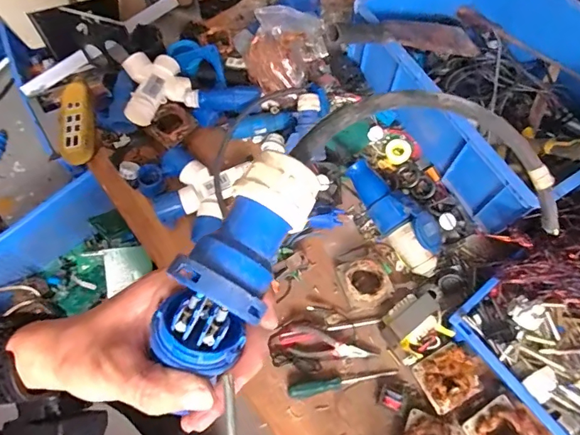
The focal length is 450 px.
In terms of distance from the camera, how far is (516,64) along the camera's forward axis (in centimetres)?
89.1

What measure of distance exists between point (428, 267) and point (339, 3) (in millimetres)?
650

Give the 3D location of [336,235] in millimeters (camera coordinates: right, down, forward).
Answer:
(88, 33, 846)

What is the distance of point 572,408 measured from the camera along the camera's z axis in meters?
0.664

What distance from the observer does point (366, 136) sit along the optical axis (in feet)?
2.911

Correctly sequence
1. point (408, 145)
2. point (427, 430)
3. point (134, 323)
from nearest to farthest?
point (134, 323)
point (427, 430)
point (408, 145)

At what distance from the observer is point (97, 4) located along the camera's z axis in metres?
1.332

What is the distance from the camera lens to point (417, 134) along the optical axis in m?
0.939

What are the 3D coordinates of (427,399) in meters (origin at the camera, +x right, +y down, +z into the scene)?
(0.220, 0.288, 0.727)

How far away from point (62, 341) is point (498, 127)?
1.030 ft

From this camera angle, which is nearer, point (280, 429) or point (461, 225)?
point (280, 429)

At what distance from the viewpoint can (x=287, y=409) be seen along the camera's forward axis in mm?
750

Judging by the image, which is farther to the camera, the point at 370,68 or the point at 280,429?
the point at 370,68

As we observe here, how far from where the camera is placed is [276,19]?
78.3 centimetres

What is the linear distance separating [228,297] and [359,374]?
62.0 cm

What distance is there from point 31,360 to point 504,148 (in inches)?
32.66

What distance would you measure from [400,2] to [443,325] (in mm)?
591

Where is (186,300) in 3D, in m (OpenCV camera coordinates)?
(-0.051, 0.040, 0.225)

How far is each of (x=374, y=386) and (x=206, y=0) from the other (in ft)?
4.010

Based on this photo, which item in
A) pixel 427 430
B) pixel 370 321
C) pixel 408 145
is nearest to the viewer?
pixel 427 430

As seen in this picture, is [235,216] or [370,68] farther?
[370,68]

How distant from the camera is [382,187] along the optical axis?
0.797 m

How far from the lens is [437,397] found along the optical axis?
0.705m
